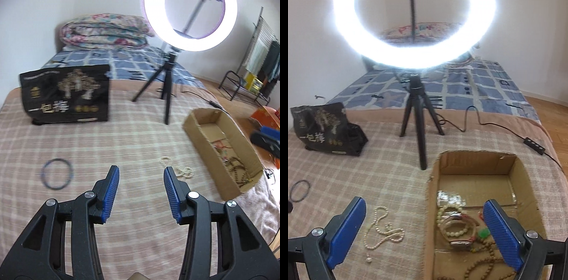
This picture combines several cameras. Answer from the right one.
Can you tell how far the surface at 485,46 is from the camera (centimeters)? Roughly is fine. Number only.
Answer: 127
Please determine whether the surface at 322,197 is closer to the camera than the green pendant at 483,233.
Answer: No.
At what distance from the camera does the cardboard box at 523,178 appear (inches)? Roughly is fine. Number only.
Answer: 10
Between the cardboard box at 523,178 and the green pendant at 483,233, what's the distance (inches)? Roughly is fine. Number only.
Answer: 5
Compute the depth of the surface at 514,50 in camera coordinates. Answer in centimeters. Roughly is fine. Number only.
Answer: 123
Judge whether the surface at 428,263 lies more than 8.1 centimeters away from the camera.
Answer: Yes.
